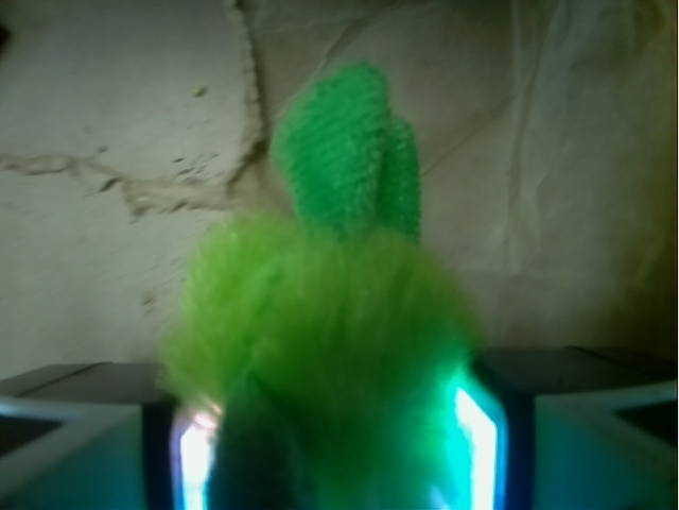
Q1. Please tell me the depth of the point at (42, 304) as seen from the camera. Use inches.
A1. 2.7

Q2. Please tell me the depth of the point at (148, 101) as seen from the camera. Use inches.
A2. 2.7

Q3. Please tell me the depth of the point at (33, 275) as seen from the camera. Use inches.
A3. 2.7

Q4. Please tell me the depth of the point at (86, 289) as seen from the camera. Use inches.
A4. 2.7

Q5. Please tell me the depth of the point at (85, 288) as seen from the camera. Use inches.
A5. 2.7

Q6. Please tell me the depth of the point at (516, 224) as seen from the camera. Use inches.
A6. 2.8

